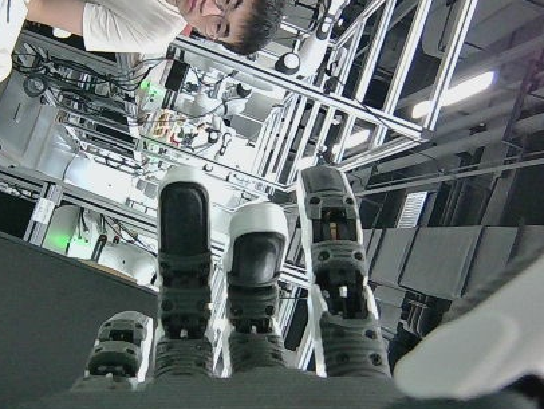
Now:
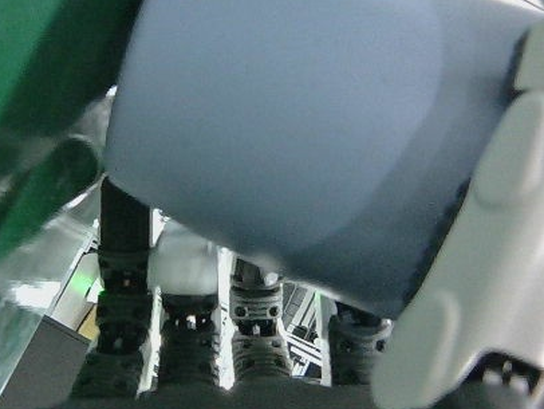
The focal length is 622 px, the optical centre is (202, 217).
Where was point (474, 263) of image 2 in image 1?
moved
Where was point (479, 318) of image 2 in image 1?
moved
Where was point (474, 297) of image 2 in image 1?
moved
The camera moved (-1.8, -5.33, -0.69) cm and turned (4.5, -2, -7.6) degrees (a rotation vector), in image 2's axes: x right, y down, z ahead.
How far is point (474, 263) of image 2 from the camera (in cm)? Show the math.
Same point in image 1: it moved, so can't triangulate
Depth by eye ≈ 7.5 cm
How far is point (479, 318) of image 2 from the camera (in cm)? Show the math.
Same point in image 1: it moved, so can't triangulate
Depth by eye ≈ 7.3 cm
